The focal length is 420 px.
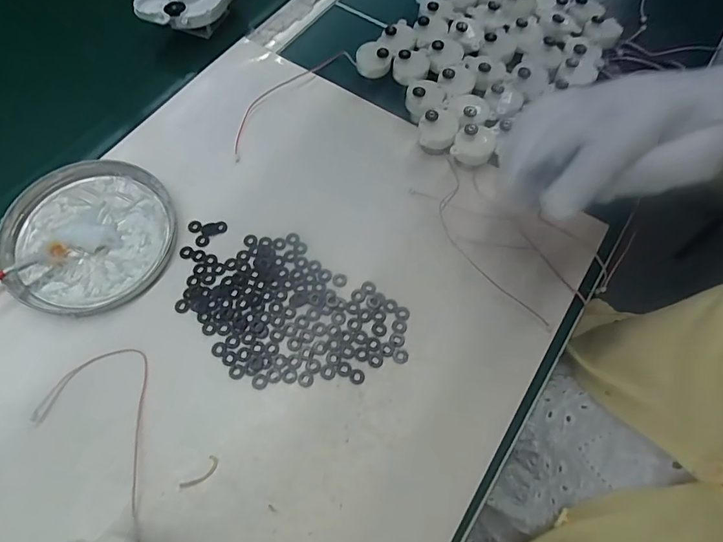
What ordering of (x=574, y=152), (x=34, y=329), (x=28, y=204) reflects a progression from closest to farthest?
1. (x=574, y=152)
2. (x=34, y=329)
3. (x=28, y=204)

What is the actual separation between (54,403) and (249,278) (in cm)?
15.3

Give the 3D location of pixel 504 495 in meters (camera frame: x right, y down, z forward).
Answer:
(0.103, 0.163, 0.319)

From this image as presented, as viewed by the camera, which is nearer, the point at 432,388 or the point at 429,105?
the point at 432,388

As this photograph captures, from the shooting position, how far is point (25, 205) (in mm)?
317

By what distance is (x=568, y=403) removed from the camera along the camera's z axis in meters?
0.303

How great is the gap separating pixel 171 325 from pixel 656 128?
32.2 cm

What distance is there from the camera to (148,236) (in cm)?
32.2

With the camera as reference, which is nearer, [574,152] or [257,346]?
[574,152]

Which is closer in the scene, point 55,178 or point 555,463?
point 555,463

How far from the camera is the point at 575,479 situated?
0.883ft

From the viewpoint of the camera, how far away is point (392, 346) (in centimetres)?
30.3

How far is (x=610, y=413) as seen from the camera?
273 mm

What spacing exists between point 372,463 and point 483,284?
0.147 metres

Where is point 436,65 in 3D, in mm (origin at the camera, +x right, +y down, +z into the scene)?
(66, -185, 389)

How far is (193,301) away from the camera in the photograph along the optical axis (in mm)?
302

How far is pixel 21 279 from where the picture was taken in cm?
29.7

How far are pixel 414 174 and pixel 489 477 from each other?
23.3 cm

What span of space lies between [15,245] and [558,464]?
16.64 inches

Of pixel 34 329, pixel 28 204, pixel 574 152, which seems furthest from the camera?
pixel 28 204

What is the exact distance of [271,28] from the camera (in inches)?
16.68

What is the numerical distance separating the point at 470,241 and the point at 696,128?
5.69 inches

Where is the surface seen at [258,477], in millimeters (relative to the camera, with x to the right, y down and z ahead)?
(-65, 129, 261)
